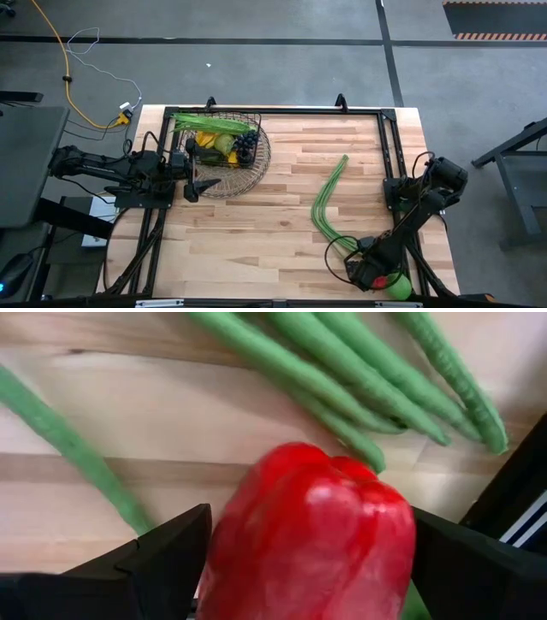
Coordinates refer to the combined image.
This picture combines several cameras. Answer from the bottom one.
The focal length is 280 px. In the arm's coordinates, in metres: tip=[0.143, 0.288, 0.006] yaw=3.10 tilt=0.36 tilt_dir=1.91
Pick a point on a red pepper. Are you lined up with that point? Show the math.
Red pepper: pixel (312, 539)
Where the gripper would land: (306, 512)
Error right in the picture ≈ -0.005 m (measured in the arm's xy plane; from this camera angle, the point appears right of the landing spot)
Error up in the picture ≈ 0.022 m (measured in the arm's xy plane; from this camera angle, the point appears below the landing spot)
Picture right, in the arm's axes = (cos(yaw), sin(yaw)) = (cos(3.10), sin(3.10)) = (-0.999, 0.042)
Picture up, in the arm's axes = (-sin(yaw), cos(yaw)) = (-0.042, -0.999)
Move = error right × picture right + error up × picture up = -0.005 × (-0.999, 0.042) + 0.022 × (-0.042, -0.999) = (0.004, -0.022) m
New position = tip + move = (0.143, 0.288) + (0.004, -0.022) = (0.147, 0.266) m
Distance to move = √(0.004² + (-0.022)²) = 0.022 m
Lined up (within 0.02 m)? 0.022 ≥ 0.02, so no
